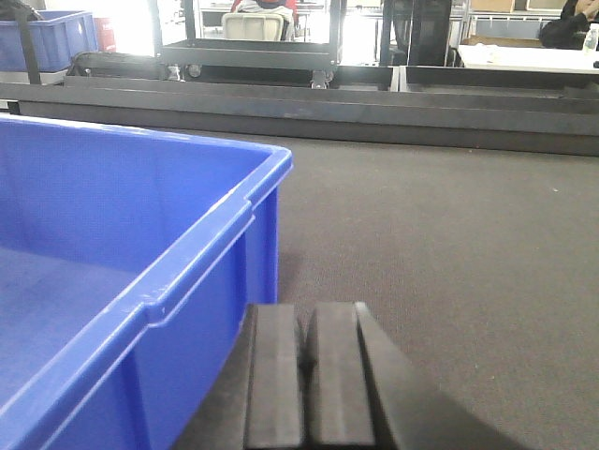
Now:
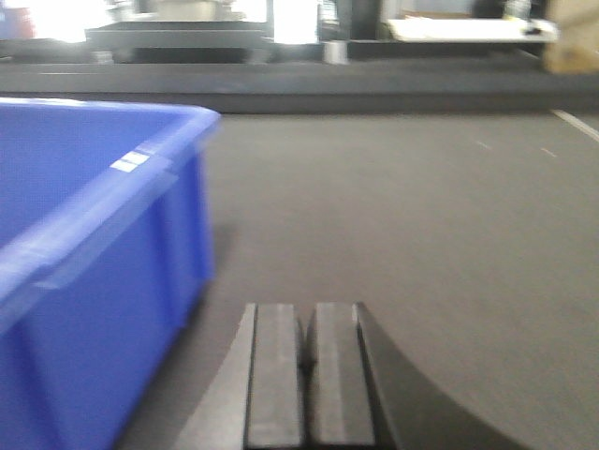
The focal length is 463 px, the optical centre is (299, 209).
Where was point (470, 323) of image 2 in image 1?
[536, 384]
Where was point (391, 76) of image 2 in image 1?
[459, 110]
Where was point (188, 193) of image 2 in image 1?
[263, 229]
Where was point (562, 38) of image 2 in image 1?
out of view
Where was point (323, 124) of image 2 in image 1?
[386, 154]
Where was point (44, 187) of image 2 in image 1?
[128, 209]
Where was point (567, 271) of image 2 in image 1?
out of view
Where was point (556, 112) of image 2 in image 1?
out of view
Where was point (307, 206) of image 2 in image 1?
[368, 241]
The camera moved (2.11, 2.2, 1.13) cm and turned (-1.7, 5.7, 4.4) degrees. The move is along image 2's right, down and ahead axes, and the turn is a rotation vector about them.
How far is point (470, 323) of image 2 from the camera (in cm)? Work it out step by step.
Same point in image 1: (536, 384)
Lens distortion: small
With the camera's turn undone = (536, 384) rotated by (1.7, -5.7, -4.4) degrees = (490, 345)
Shift in y = 345 - 323 = 22 px
Pixels from centre = 345 - 209 = 136 px
Depth = (focal length * move down - pixels from centre * move ahead) / shift = (463 * 2.2 - 136 * 1.13) / 22 = (1018.6 - 153.68) / 22 = 864.92 / 22 = 39.3 cm
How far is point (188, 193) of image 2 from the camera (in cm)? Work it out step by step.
Same point in image 1: (263, 229)
Lens distortion: small
With the camera's turn undone = (263, 229) rotated by (1.7, -5.7, -4.4) degrees = (217, 220)
Shift in x = 217 - 188 = 29 px
Pixels from centre = 217 - 299 = -82 px
Depth = (focal length * move right - pixels from centre * move ahead) / shift = (463 * 2.11 - (-82) * 1.13) / 29 = (976.93 - (-92.66)) / 29 = 1069.59 / 29 = 36.9 cm
